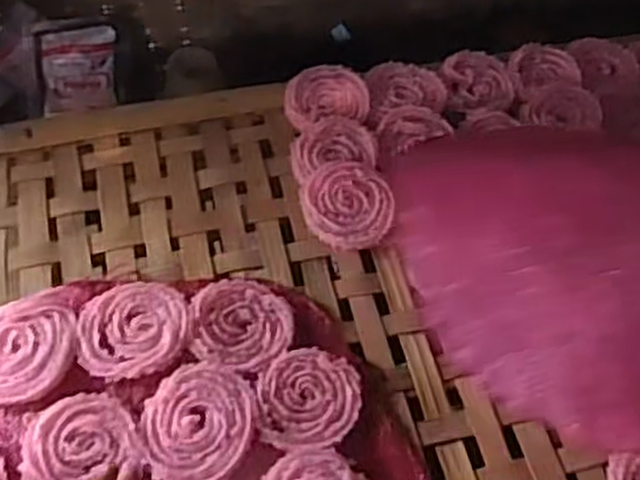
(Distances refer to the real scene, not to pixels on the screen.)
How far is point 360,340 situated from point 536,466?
0.151 m

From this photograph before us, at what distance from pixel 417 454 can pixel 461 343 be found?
81mm

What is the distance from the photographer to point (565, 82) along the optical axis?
692 mm

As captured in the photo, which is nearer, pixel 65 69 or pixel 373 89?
pixel 373 89

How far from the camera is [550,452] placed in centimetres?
52.8

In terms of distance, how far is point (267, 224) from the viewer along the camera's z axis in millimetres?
623

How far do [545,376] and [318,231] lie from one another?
0.708 feet

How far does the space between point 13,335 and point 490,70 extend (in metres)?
0.459

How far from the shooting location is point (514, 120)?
2.243ft

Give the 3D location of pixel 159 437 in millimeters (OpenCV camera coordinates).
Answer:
(-103, 128, 522)

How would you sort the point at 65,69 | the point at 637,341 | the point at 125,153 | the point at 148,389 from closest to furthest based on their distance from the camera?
the point at 637,341 < the point at 148,389 < the point at 125,153 < the point at 65,69

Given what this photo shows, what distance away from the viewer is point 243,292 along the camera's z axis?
58.2 cm

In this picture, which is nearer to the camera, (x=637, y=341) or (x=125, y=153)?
(x=637, y=341)

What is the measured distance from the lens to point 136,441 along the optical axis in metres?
0.522

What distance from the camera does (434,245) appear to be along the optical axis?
1.777 ft

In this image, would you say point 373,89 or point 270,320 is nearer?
point 270,320

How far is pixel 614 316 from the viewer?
1.581ft

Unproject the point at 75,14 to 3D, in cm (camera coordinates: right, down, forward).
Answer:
(-24.8, -23.2, 79.4)

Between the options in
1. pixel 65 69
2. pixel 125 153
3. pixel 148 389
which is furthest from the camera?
pixel 65 69

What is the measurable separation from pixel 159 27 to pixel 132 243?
1.021ft

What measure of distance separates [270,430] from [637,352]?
24.4 cm

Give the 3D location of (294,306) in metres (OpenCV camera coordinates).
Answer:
(-0.017, 0.049, 0.582)

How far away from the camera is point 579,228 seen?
50.5 centimetres
